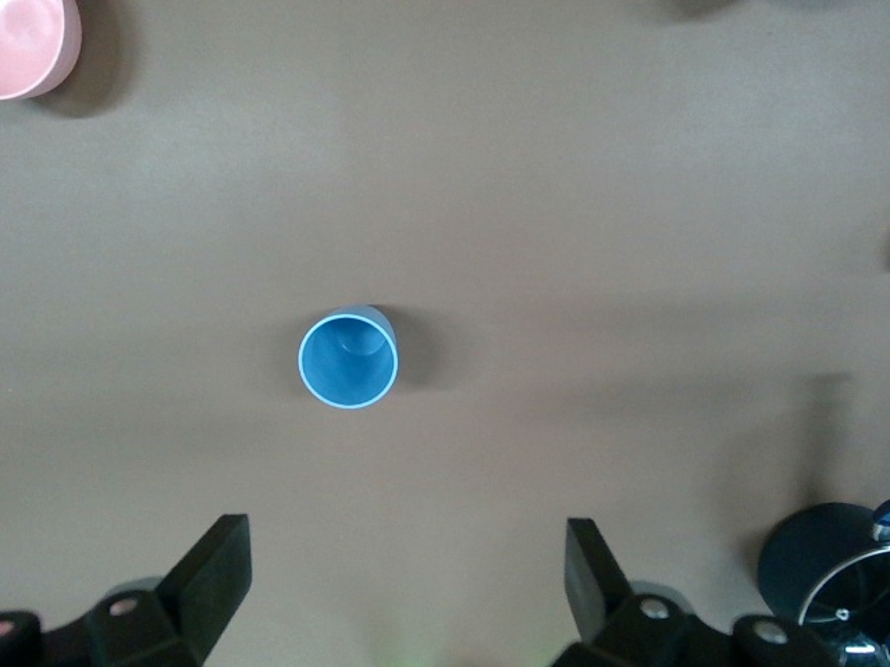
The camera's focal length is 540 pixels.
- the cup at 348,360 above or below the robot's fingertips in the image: above
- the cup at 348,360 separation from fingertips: 37.2 centimeters
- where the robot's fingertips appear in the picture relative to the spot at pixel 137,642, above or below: above
